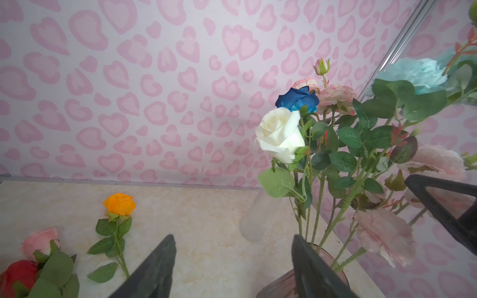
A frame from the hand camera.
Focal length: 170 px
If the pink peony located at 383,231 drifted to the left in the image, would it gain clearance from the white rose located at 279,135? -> no
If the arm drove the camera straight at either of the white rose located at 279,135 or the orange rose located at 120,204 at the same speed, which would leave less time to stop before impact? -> the white rose
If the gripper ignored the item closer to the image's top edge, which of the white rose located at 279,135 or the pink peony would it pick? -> the pink peony
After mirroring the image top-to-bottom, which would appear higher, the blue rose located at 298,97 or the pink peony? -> the pink peony
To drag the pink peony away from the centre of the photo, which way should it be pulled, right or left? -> right
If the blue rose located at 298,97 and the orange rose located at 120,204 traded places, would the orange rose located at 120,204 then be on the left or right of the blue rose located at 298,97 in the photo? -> right
